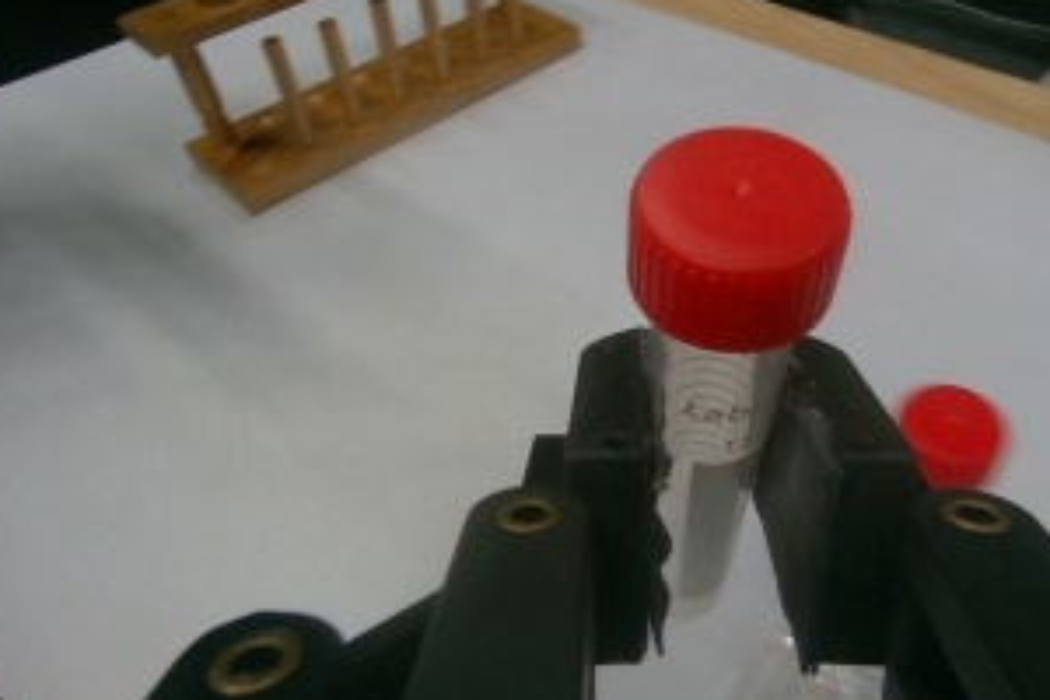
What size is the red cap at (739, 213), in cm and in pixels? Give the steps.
Real size: about 2.0 cm
Edge pixels: (734, 352), (743, 131)
Apparent size = sqrt((743 - 734)^2 + (352 - 131)^2) = 221 px
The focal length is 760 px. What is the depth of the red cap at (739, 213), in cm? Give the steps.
Depth = focal length * real size / apparent size = 760 * 2.0 / 221 = 6.9 cm
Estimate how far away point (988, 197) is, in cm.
39.1
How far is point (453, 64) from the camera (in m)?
0.458
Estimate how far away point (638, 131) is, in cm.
43.8
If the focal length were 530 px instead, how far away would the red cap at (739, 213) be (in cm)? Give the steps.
Depth = focal length * real size / apparent size = 530 * 2.0 / 221 = 4.8 cm
